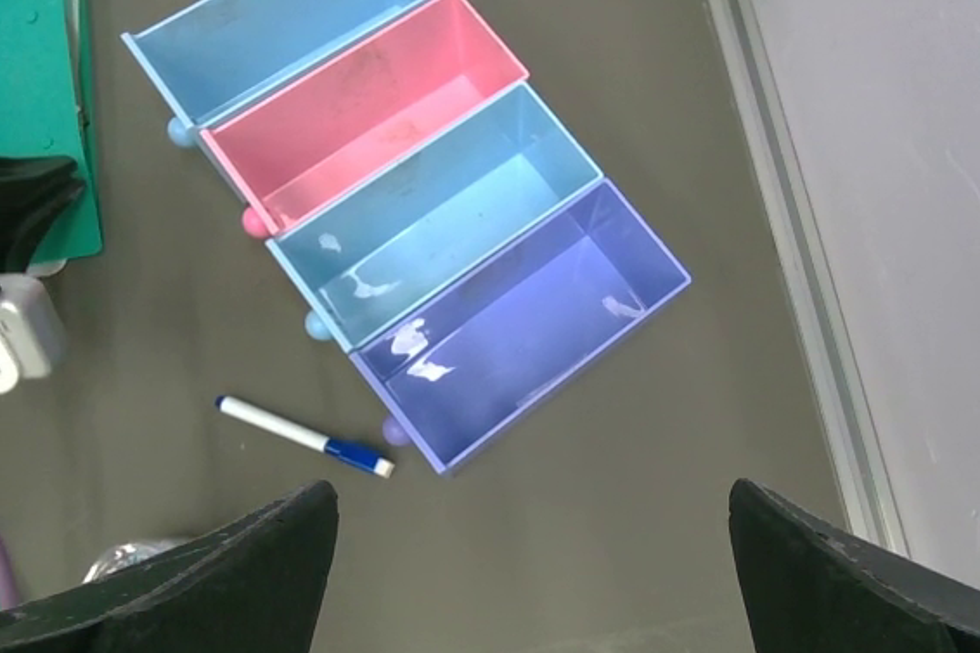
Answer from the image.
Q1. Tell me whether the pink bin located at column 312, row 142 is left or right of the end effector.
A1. left

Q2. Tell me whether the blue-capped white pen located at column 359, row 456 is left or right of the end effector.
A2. left

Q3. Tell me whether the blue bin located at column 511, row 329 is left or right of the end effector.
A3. left

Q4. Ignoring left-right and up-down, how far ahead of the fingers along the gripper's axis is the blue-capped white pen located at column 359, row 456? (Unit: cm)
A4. around 14.7 cm

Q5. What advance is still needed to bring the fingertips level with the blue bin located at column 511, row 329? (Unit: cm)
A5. around 22.3 cm

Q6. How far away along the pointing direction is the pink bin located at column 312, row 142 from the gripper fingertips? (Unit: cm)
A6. around 31.1 cm

